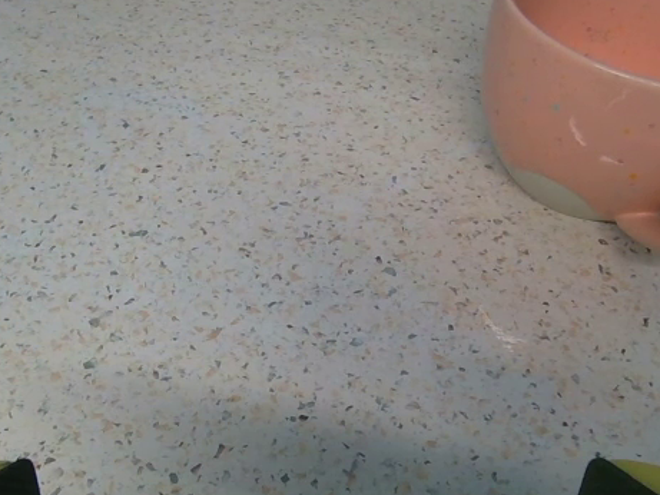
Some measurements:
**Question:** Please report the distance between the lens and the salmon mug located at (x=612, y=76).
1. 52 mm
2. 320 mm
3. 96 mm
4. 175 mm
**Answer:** 4

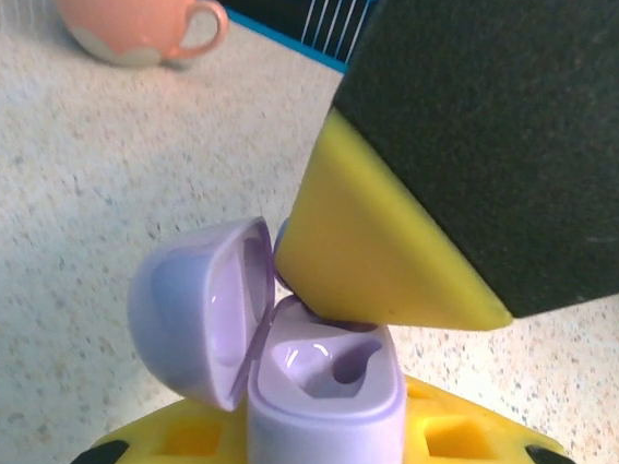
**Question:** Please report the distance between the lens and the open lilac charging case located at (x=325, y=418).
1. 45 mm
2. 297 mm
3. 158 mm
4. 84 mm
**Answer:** 1

